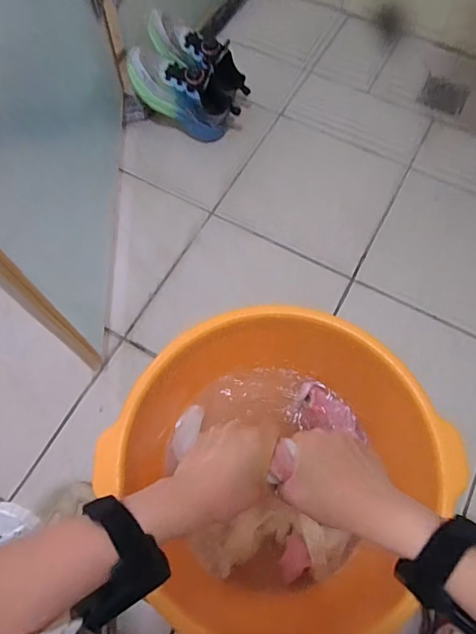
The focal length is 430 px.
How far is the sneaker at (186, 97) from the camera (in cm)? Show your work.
Opposite edges: (126, 55), (227, 126)
Real size parallel to the image plane ≈ 25.2 cm
Size in the image = √((227 − 126)² + (126 − 55)²) = 123 px
Distance = focal length × real size / size in the image = 430 × 25.2 / 123 = 88.1 cm
